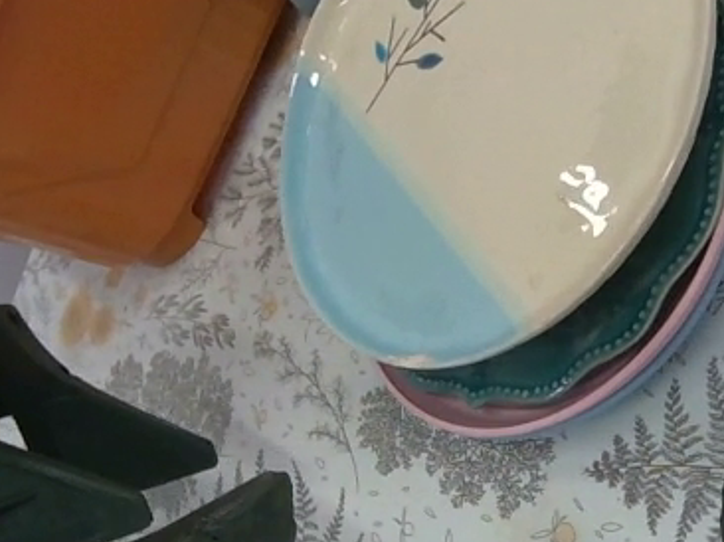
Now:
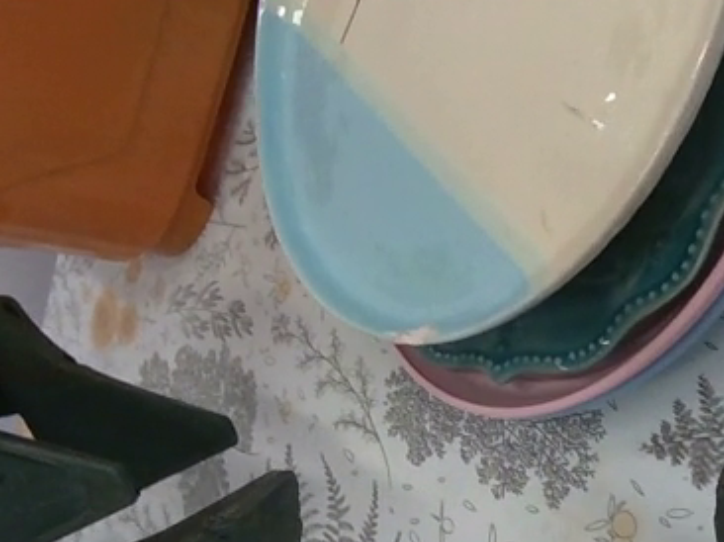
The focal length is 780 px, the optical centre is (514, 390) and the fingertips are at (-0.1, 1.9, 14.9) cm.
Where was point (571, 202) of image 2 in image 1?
[555, 268]
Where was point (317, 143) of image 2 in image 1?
[335, 192]
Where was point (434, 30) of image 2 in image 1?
[451, 118]
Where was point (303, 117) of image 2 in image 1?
[324, 169]
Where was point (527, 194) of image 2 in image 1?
[519, 258]
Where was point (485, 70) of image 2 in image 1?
[492, 156]
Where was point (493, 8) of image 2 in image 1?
[504, 110]
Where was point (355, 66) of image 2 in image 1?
[377, 134]
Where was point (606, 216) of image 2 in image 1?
[583, 283]
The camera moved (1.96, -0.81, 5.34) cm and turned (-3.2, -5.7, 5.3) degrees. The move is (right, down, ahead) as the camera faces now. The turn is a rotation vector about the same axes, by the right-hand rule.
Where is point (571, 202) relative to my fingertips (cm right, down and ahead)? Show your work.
Match in image 1: (555, 268)
Lens distortion: small
Without the rotation = (555, 268) rotated by (3.2, 5.7, -5.3) degrees = (620, 215)
Disparity in x = 620 − 571 = 49 px
Pixels from centre = 620 − 514 = 106 px
Depth = (focal length × move right − pixels from centre × move ahead) / disparity = (780 × 1.96 − 106 × 5.34) / 49 = (1528.8 − 566.04) / 49 = 962.76 / 49 = 19.6 cm
Right of the camera = (x − centre x) × depth / focal length = (571 − 514) × 19.6 / 780 = 1.4 cm
Down from the camera = (y − centre y) × depth / focal length = (202 − 390) × 19.6 / 780 = -4.7 cm
From the fingertips = (right, down, depth) − fingertips = (1.4, -4.7, 19.6) − (-0.1, 1.9, 14.9) = (1.5, -6.6, 4.7) cm
Is that point where the fingertips would close? no
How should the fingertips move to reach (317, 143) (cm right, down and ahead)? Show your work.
Match in image 1: (335, 192)
Lens distortion: small
Without the rotation = (335, 192) rotated by (3.2, 5.7, -5.3) degrees = (394, 163)
Disparity in x = 394 − 317 = 77 px
Pixels from centre = 394 − 514 = -120 px
Depth = (focal length × move right − pixels from centre × move ahead) / disparity = (780 × 1.96 − (-120) × 5.34) / 77 = (1528.8 − (-640.8)) / 77 = 2169.6 / 77 = 28.2 cm
Right of the camera = (x − centre x) × depth / focal length = (317 − 514) × 28.2 / 780 = -7.1 cm
Down from the camera = (y − centre y) × depth / focal length = (143 − 390) × 28.2 / 780 = -8.9 cm
From the fingertips = (right, down, depth) − fingertips = (-7.1, -8.9, 28.2) − (-0.1, 1.9, 14.9) = (-7.0, -10.8, 13.3) cm
Is that point where the fingertips would close? no
